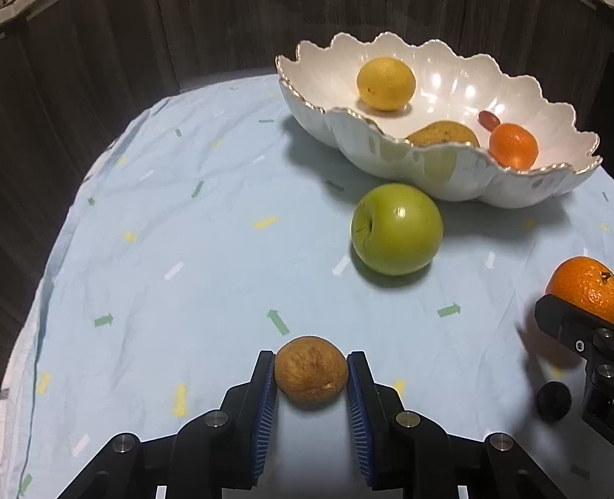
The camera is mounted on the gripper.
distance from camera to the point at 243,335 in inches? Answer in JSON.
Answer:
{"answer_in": 5.7}
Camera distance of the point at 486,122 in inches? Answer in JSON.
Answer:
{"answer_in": 10.6}
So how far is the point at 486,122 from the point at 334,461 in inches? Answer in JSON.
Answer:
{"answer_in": 12.8}
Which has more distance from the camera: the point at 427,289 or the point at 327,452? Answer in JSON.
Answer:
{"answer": "point at 427,289"}
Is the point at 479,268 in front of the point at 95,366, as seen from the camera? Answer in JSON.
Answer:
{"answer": false}
